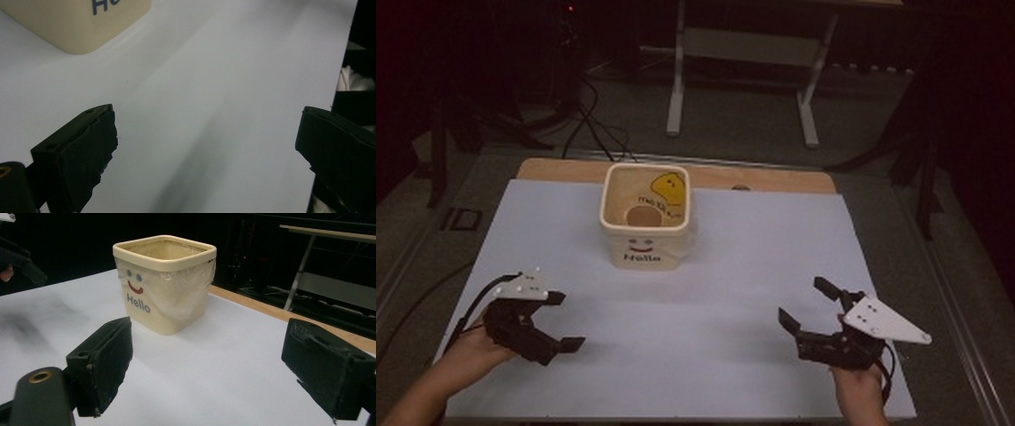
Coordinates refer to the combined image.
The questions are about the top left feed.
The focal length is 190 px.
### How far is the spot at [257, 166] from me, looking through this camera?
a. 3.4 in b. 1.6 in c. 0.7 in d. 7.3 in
d

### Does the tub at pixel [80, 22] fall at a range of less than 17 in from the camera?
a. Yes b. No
a

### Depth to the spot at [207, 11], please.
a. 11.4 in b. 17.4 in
a

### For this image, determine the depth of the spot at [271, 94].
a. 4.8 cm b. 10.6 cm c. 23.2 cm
c

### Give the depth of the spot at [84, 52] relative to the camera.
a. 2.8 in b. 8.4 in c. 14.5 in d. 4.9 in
b

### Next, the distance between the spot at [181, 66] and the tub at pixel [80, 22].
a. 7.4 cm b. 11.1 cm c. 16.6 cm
b

